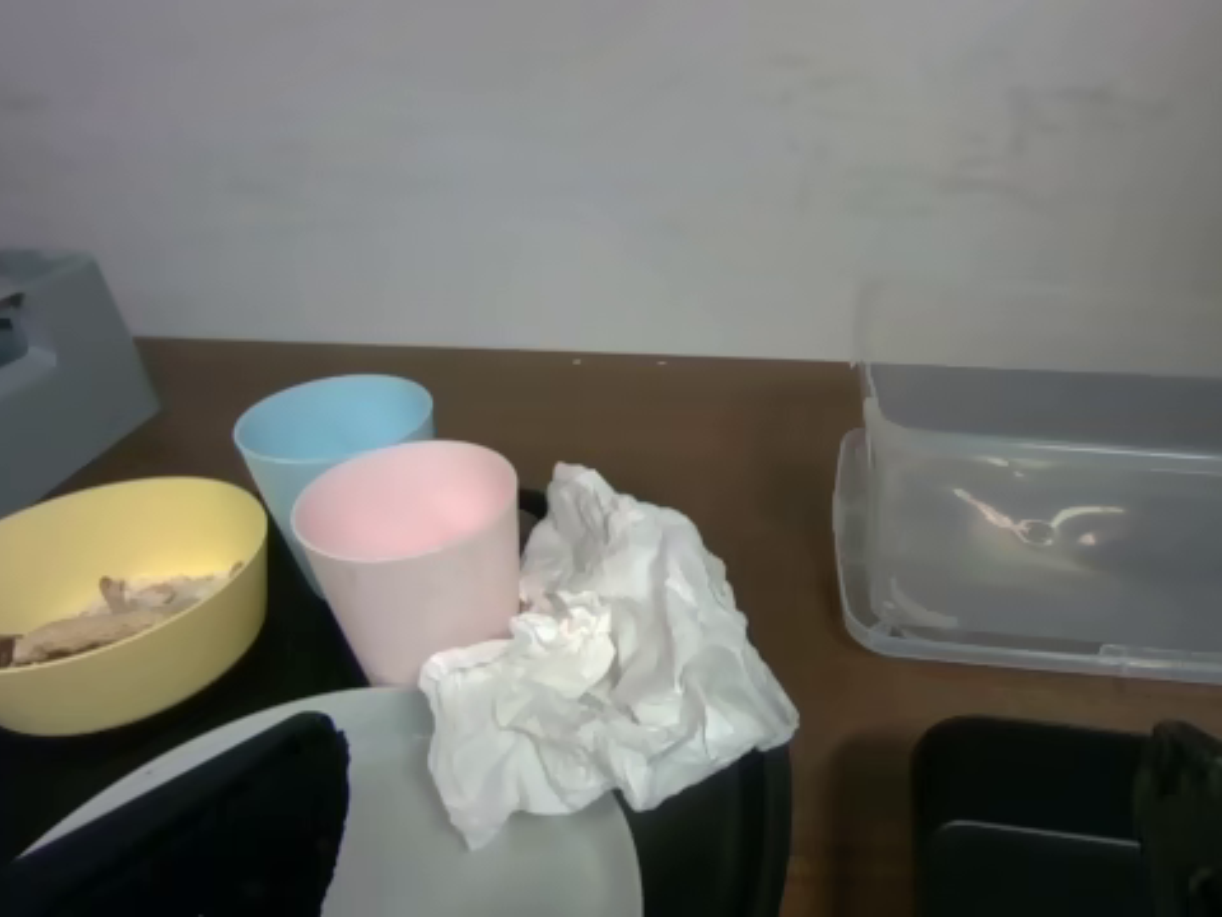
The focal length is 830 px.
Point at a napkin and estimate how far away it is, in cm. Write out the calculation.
Location: (607, 676)
Edge pixels: (434, 723), (726, 577)
Size in pixels = sqrt((726 - 434)^2 + (723 - 577)^2) = 326 px
Actual size: about 10.9 cm
Depth = focal length * actual size / size in pixels = 830 * 10.9 / 326 = 27.8 cm
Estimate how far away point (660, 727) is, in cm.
25.0
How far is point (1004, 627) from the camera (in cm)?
34.9
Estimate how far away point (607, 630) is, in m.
0.289
